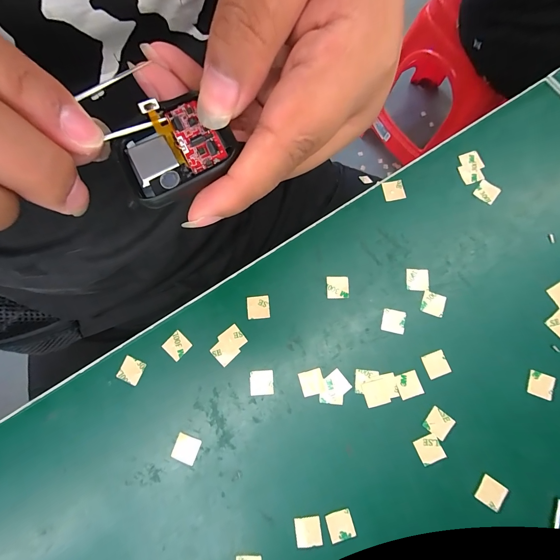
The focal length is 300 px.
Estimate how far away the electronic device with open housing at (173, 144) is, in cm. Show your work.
Opposite edges: (134, 194), (229, 127)
Actual size ≈ 4.4 cm
Size in the image = √((229 − 134)² + (194 − 127)²) = 116 px
Depth = focal length × actual size ÷ size in the image = 300 × 4.4 ÷ 116 = 11.4 cm
